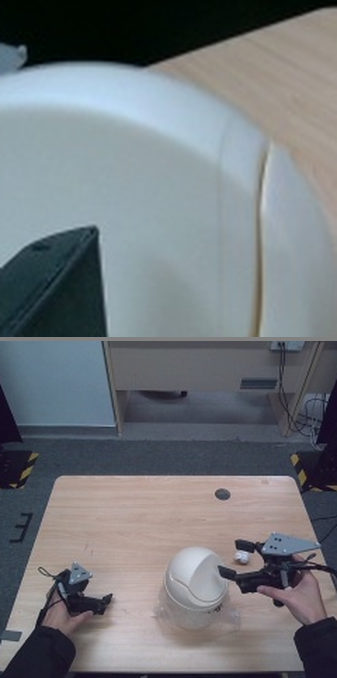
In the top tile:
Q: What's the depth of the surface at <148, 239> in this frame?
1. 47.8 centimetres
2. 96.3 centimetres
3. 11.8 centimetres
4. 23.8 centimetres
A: 3
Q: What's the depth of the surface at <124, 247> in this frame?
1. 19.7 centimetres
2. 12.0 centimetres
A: 2
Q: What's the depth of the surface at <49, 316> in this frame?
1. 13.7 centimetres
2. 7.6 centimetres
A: 2
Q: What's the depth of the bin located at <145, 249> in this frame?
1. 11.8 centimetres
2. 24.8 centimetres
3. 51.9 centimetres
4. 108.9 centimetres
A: 1
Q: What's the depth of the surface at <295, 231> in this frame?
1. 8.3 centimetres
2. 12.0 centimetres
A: 2
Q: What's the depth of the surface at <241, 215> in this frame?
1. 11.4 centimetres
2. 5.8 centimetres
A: 1
